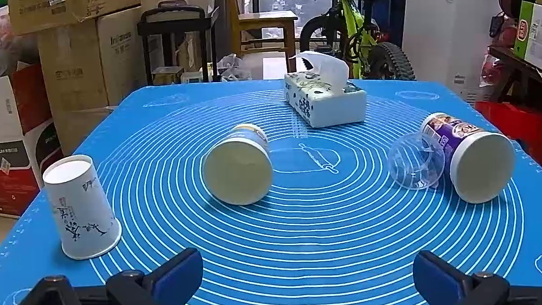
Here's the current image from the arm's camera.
### Is the tissue box @ (323, 108) at a smaller or larger distance from the camera than the white paper cup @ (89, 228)? Pick closer or farther.
A: closer
B: farther
B: farther

### To get to the tissue box @ (323, 108) in this view, which way must the white paper cup slide, left or right?
A: left
B: right
B: right

### Does the tissue box @ (323, 108) measure less than 4 cm in width?
A: Yes
B: No
B: No

### For moving the white paper cup to the tissue box @ (323, 108), state the direction in the image: up or down.
A: up
B: down
A: up

